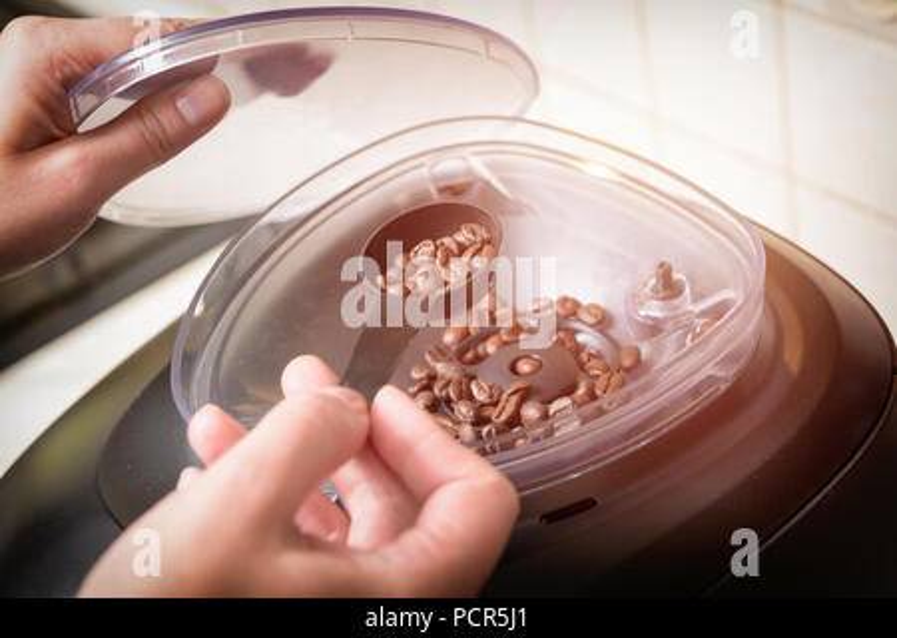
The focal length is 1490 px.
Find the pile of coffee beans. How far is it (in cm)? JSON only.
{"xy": [513, 399], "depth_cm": 51.5}
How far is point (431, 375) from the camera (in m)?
0.542
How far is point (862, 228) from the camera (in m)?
0.570
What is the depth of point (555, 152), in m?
0.579
